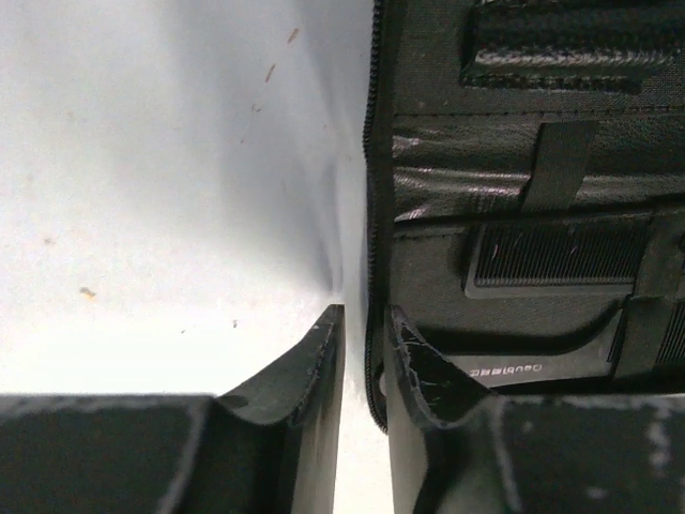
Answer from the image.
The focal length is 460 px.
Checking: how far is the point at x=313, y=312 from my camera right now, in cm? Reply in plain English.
The point at x=313, y=312 is at a depth of 16.0 centimeters.
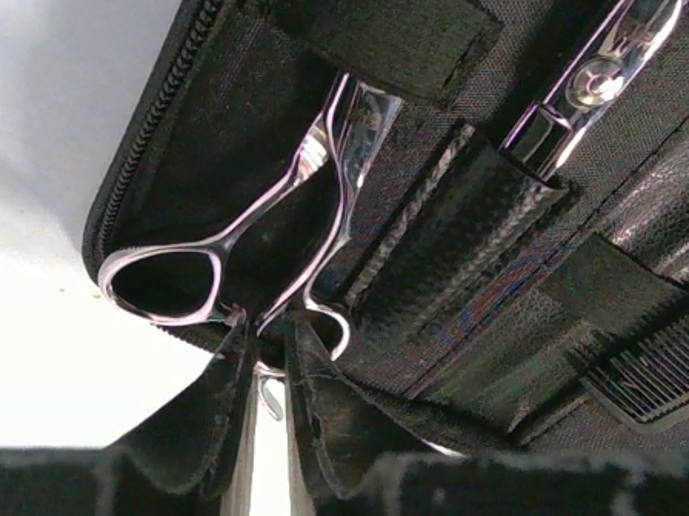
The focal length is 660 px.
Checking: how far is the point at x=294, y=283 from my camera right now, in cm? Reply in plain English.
The point at x=294, y=283 is at a depth of 14.1 centimeters.
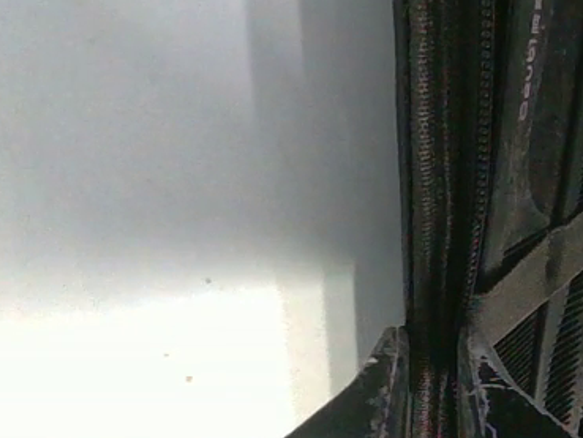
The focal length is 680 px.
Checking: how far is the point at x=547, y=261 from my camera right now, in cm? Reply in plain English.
The point at x=547, y=261 is at a depth of 15.9 centimeters.
